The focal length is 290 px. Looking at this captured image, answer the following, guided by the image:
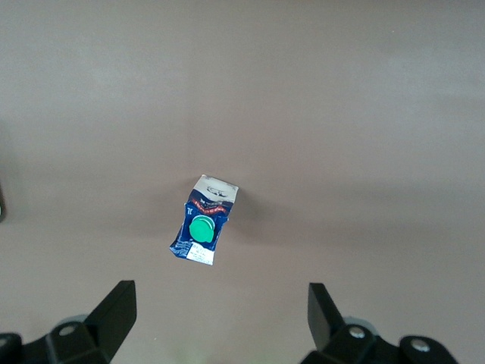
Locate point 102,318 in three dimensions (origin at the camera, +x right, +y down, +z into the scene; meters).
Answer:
(-0.056, 0.053, 0.114)

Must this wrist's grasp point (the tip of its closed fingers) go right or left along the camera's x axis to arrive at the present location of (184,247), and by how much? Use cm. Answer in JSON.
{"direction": "left", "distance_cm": 6.9}

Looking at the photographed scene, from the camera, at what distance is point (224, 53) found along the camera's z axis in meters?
0.518

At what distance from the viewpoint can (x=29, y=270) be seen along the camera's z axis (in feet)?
2.056

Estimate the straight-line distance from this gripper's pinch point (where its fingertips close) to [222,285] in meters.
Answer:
0.484

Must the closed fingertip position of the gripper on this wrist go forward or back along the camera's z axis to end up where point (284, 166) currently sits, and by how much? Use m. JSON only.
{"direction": "forward", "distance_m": 0.396}

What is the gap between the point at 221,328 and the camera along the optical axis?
645mm

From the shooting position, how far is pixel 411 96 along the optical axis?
1.719ft

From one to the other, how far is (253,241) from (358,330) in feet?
1.630

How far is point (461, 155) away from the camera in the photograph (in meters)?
0.545

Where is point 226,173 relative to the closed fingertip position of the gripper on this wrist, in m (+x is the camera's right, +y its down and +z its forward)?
(-0.023, -0.079, 0.402)

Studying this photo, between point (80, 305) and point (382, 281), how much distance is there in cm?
65.5

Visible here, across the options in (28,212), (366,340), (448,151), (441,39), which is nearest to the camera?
(366,340)

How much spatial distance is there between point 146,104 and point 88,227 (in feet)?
0.916

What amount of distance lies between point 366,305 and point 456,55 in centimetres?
50.9

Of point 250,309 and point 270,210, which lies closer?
point 270,210

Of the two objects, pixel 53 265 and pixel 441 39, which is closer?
pixel 441 39

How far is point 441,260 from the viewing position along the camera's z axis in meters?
0.593

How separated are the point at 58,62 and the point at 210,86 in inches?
11.08

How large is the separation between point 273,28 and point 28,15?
430mm

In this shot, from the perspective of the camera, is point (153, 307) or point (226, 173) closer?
point (226, 173)

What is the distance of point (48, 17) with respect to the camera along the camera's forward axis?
51.3cm

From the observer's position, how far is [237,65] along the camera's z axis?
52.2cm

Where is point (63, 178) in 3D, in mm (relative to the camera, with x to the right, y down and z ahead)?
(-358, -9, 578)

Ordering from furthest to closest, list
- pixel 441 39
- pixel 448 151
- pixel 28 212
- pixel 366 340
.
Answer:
1. pixel 28 212
2. pixel 448 151
3. pixel 441 39
4. pixel 366 340

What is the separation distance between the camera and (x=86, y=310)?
2.116 ft

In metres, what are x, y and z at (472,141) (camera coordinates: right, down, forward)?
(0.423, -0.077, 0.539)
